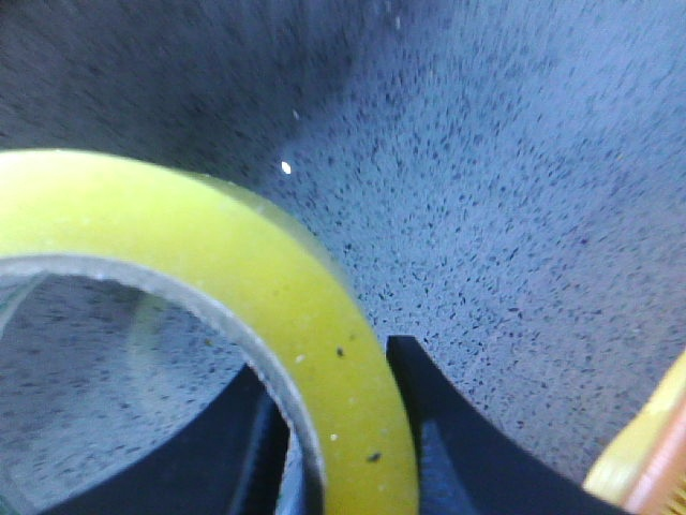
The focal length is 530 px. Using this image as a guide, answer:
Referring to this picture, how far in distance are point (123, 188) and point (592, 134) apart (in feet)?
0.764

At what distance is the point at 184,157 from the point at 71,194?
165 millimetres

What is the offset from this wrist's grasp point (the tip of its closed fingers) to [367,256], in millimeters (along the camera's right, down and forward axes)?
(9, -27, 114)

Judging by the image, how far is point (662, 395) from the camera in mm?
166

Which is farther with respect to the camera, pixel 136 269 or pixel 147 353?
pixel 147 353

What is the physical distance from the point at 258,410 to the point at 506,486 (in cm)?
3.7

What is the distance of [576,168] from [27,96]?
24.1 centimetres

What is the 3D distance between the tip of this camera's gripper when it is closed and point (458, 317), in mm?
124

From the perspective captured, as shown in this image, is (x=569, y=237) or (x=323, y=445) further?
(x=569, y=237)

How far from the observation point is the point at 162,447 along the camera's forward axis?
0.070 meters

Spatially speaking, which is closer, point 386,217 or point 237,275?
point 237,275

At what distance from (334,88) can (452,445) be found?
196 millimetres

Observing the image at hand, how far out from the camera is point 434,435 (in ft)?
0.235

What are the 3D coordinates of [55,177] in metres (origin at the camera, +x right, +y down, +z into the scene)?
(-0.037, -0.009, 0.069)

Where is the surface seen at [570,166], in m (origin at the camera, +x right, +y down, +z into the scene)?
(0.106, -0.036, 0.244)

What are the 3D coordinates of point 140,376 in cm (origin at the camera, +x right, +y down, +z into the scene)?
(-8.4, 5.5, 22.4)

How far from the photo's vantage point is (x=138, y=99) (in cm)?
22.6

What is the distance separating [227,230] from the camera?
0.244 feet

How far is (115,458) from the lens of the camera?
0.220 meters

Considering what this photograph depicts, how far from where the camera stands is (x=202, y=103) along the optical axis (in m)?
0.230

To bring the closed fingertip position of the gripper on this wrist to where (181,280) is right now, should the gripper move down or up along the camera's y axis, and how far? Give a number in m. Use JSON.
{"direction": "up", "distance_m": 0.027}

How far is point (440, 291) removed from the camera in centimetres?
23.1

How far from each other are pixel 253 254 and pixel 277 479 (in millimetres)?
29

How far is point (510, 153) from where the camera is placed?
243 mm

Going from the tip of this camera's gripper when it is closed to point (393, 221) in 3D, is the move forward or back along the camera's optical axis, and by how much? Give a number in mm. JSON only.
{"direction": "forward", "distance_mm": 117}
